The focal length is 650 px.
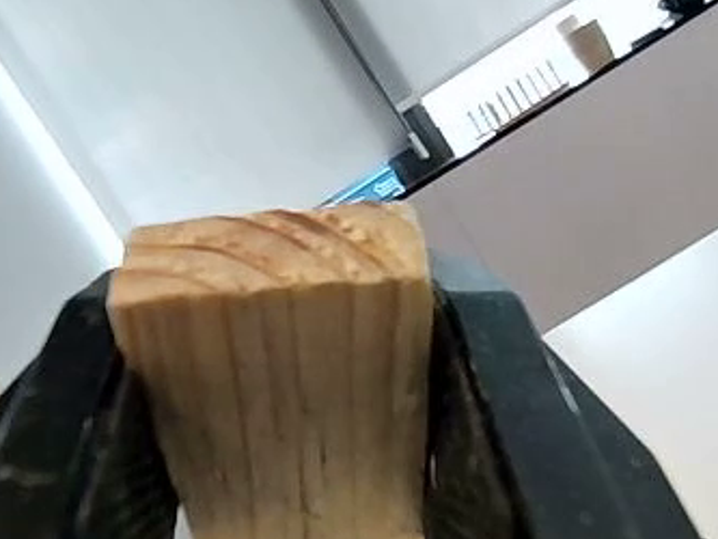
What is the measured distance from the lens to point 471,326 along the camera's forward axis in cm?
7.0

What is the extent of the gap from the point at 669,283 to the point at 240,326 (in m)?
0.950

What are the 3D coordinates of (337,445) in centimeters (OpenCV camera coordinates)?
(-0.3, 2.1, 7.8)

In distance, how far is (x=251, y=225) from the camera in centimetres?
7.7

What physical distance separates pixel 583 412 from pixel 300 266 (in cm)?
3.0

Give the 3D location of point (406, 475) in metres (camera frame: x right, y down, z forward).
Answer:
(0.006, 0.025, 0.082)

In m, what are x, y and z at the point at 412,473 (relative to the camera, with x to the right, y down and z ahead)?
(0.006, 0.025, 0.082)

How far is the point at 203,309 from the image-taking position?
0.218 ft

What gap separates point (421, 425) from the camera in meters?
0.077

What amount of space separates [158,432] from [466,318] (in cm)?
3.7

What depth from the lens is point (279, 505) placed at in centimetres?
8.3

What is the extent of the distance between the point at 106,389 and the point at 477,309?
0.039 meters

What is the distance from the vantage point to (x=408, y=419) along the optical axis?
0.077 metres

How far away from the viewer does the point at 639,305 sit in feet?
2.992

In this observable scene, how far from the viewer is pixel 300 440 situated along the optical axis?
0.077 metres

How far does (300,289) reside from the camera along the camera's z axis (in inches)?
2.65
